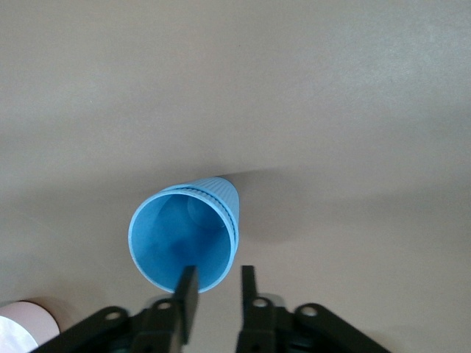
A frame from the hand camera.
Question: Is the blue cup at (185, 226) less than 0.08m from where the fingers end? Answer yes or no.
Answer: No

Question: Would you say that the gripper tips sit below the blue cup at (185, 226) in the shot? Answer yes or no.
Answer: Yes

